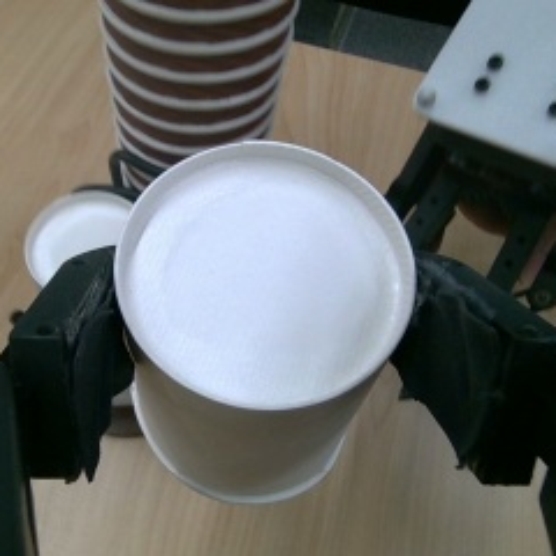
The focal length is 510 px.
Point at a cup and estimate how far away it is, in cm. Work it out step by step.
Location: (265, 255)
Edge pixels: (118, 247), (372, 381)
Size in pixels = √((372 - 118)² + (381 - 247)²) = 287 px
Real size ≈ 5.1 cm
Distance = focal length × real size / size in pixels = 510 × 5.1 / 287 = 9.1 cm
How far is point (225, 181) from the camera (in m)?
0.10
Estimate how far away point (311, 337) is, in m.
0.09
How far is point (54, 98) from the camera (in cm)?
45.7
